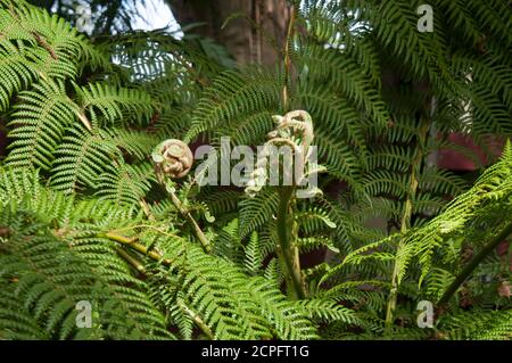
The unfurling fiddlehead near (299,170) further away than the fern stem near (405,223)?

No.

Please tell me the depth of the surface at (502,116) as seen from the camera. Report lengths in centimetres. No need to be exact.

~202 centimetres.

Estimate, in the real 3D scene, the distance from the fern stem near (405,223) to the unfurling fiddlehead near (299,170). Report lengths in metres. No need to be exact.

~0.67 metres.

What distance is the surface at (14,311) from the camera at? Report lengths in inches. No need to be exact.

~50 inches.

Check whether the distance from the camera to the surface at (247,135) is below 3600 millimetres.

Yes.

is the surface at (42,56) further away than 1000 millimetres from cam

Yes.

